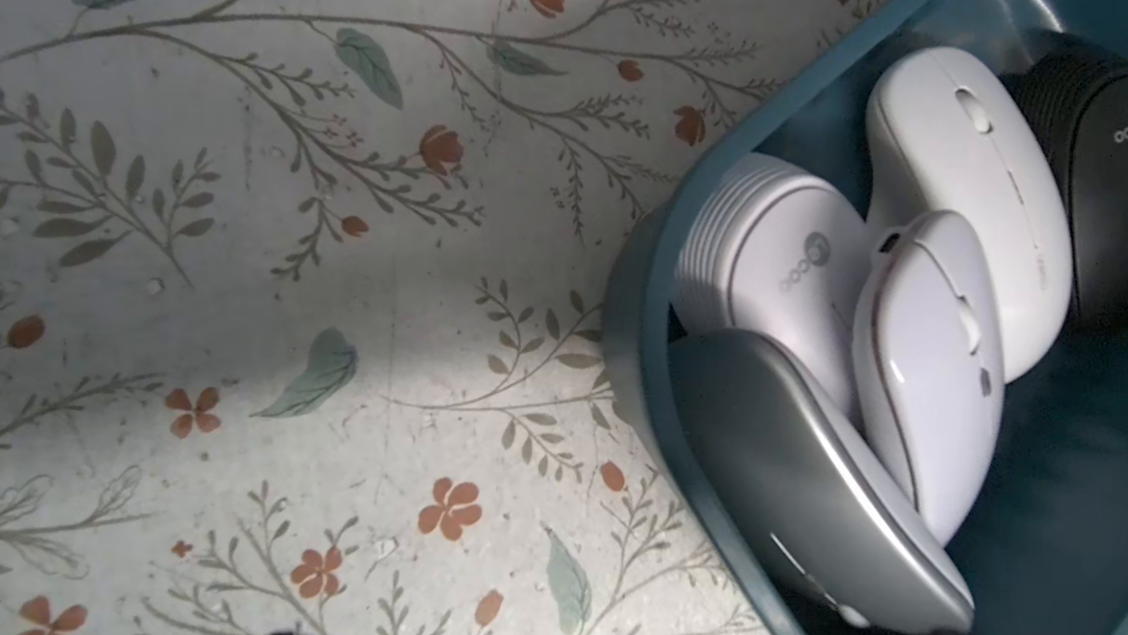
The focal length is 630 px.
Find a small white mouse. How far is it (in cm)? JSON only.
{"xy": [956, 151], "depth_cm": 19.4}
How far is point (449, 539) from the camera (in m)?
0.174
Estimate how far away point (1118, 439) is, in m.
0.212
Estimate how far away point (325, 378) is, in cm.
16.5
